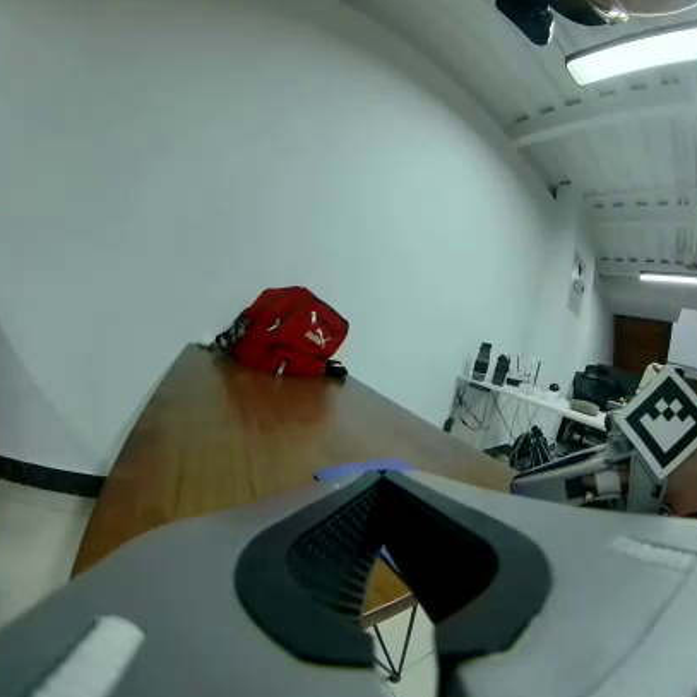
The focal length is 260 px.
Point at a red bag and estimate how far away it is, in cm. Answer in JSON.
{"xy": [288, 333], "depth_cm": 78.4}
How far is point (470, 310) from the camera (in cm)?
158.1
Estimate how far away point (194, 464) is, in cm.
24.9
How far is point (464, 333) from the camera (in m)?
1.590
